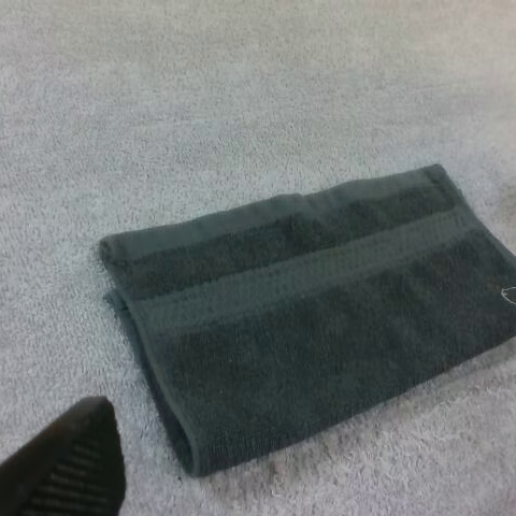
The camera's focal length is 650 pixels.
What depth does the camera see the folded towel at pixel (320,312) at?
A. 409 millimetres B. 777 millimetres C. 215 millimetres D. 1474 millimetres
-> A.
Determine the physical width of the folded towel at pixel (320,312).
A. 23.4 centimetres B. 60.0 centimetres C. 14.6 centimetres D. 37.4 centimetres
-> C.
